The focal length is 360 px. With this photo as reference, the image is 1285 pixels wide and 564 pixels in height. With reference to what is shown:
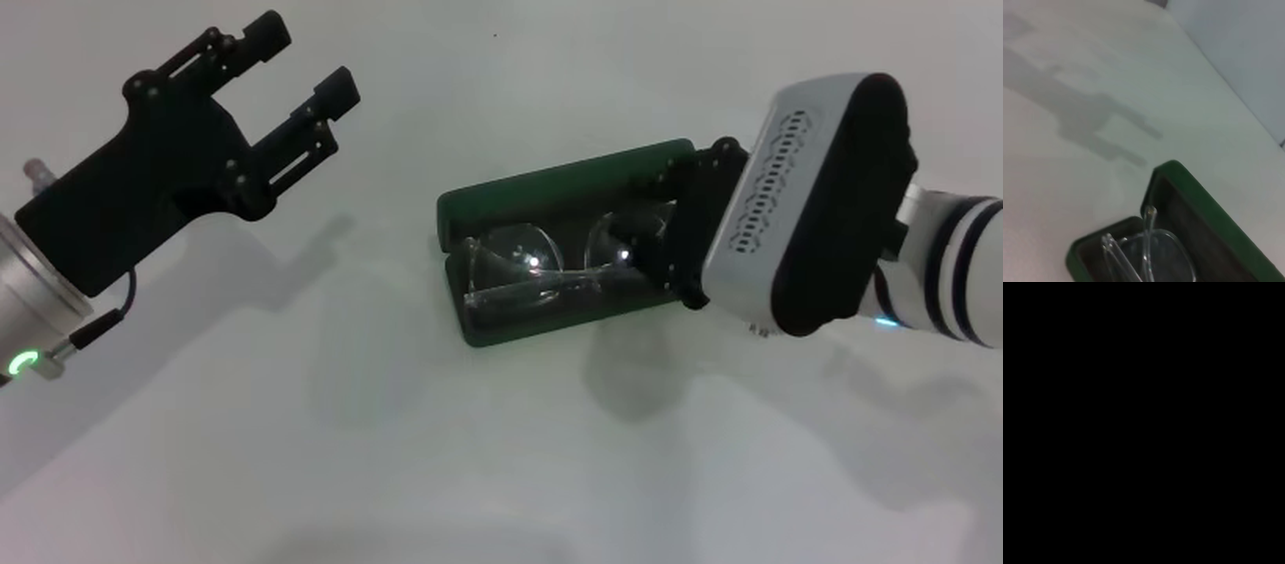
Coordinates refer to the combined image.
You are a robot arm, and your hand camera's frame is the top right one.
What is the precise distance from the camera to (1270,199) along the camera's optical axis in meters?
0.410

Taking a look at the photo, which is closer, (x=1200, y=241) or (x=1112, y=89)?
(x=1200, y=241)

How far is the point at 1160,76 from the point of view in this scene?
0.527m

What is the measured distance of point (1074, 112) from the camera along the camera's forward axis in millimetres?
382

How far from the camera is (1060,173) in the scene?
31.1 centimetres

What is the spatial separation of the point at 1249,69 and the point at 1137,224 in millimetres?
376

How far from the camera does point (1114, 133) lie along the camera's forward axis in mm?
383

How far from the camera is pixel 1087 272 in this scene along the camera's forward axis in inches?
9.20

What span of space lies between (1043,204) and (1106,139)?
109mm

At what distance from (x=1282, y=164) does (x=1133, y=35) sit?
0.316 meters

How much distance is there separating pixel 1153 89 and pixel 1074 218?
25.4 centimetres

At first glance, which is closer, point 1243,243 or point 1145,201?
point 1243,243

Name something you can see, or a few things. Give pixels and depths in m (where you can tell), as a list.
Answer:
- case (1209,212): 0.221 m
- transparent colourless plastic glasses (1151,259)

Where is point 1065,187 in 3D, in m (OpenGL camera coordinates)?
(-0.065, -0.039, -0.302)

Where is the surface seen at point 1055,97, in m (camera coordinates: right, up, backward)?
(-0.094, 0.046, -0.388)

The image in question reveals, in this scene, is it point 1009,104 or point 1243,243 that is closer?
point 1243,243

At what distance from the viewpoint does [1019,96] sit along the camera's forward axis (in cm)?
36.4

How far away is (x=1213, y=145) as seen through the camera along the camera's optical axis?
446 mm
